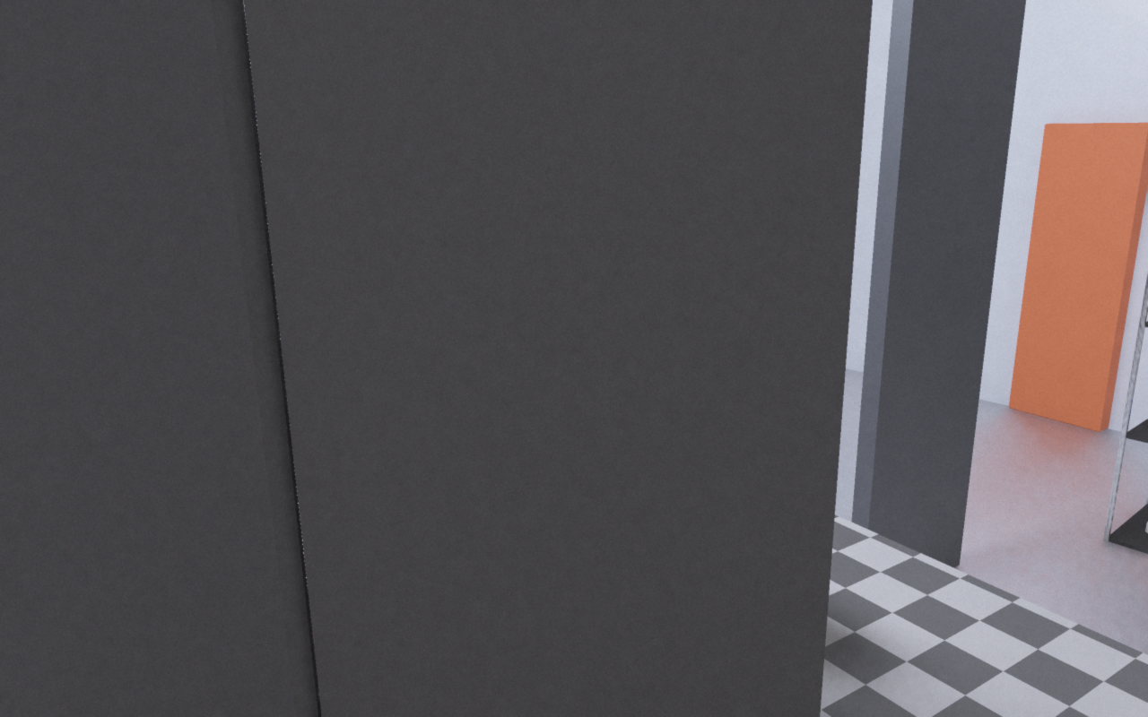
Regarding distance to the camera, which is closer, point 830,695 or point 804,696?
point 804,696

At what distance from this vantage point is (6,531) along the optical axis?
382mm

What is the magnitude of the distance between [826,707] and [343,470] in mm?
464

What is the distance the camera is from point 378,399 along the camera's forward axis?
33.5cm

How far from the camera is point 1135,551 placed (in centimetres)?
214.4

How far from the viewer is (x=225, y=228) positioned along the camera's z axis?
300mm

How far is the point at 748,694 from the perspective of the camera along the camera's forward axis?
1.444 feet

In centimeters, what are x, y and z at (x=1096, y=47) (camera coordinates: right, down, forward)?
(172.6, -102.7, 280.9)

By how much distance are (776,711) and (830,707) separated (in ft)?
0.719

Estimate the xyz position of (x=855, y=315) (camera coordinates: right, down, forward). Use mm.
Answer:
(1217, -188, 3681)

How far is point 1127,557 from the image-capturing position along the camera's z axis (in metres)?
2.114

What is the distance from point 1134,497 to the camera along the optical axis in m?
2.446

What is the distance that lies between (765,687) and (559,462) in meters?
0.181

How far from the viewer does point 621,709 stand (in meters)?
0.414

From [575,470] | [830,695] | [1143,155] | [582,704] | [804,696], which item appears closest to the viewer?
[575,470]

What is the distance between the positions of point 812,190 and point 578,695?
0.848 ft

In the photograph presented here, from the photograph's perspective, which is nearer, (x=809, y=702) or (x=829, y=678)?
(x=809, y=702)

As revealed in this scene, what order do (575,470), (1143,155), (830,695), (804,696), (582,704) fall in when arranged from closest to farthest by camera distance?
(575,470) < (582,704) < (804,696) < (830,695) < (1143,155)

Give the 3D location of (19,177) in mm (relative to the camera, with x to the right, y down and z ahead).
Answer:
(-213, -69, 326)

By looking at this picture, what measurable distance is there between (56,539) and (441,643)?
0.573ft

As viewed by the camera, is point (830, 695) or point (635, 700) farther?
point (830, 695)

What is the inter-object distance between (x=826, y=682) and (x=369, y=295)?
519 millimetres

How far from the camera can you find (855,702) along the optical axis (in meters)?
0.642
